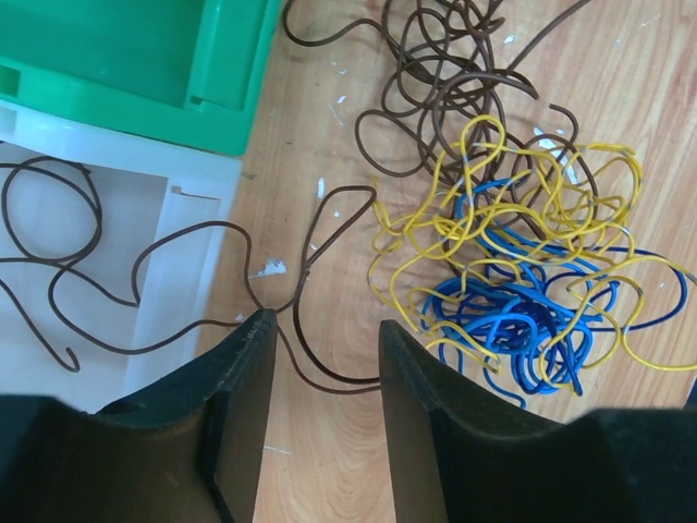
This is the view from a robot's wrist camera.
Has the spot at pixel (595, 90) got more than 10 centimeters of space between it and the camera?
Yep.
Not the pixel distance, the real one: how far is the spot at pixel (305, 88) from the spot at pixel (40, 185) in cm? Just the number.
11.8
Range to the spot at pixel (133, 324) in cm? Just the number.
20.9
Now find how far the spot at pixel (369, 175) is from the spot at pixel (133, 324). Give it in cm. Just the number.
12.6
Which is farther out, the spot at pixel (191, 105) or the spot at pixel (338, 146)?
spot at pixel (338, 146)
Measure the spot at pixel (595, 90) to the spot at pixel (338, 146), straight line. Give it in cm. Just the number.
11.5
